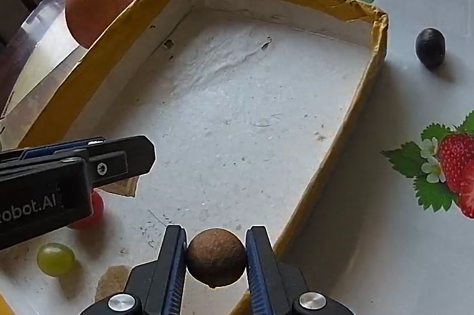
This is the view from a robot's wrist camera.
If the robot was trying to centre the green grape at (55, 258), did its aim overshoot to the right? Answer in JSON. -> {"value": "yes"}
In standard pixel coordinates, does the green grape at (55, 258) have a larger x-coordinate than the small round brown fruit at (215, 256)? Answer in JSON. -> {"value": "no"}
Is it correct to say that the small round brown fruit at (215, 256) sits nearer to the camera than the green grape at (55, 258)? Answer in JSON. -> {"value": "yes"}
